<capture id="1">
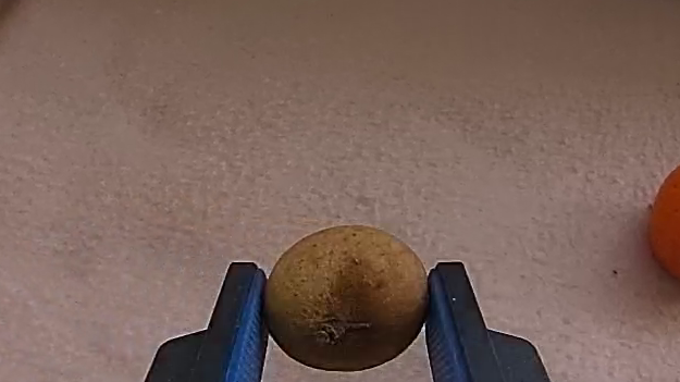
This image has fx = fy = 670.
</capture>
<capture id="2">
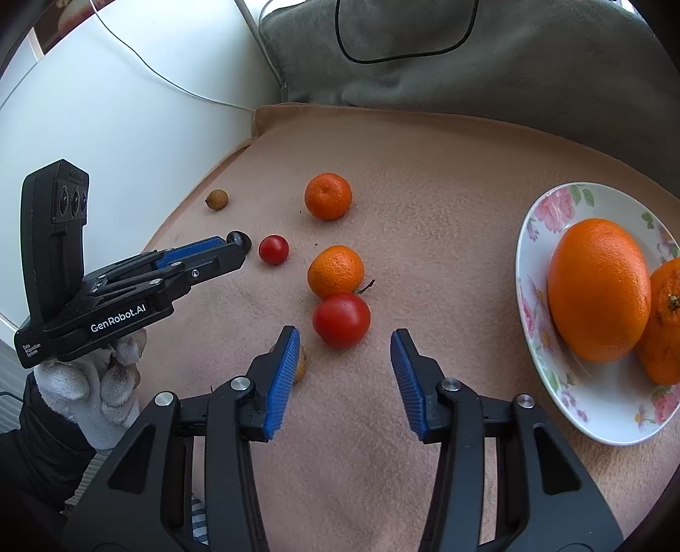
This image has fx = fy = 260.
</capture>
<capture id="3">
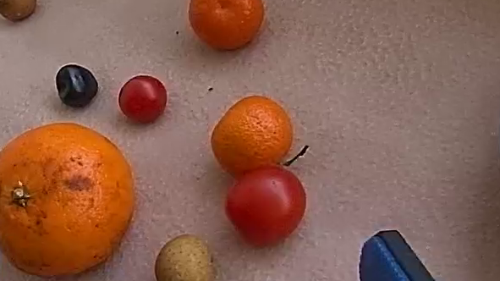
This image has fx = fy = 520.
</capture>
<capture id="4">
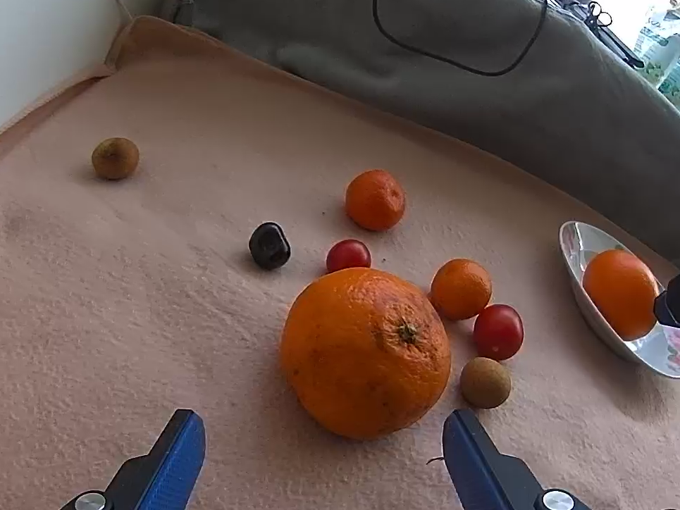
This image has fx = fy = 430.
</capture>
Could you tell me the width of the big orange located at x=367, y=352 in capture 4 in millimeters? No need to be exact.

I'd estimate 67 mm.

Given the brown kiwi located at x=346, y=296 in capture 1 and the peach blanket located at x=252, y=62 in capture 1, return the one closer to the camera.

I'd say the brown kiwi.

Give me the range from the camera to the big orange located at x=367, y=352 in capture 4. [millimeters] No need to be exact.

Maybe 157 mm.

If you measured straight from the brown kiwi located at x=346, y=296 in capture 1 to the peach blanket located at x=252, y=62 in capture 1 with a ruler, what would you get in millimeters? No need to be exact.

135 mm or so.

